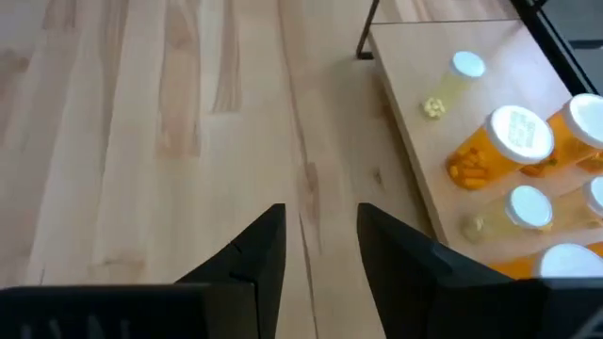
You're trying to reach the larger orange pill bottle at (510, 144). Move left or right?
Right, as far as I can tell.
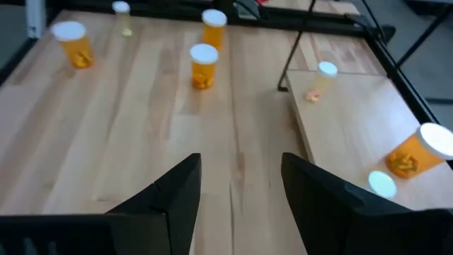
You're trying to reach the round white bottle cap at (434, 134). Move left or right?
Right, as far as I can tell.
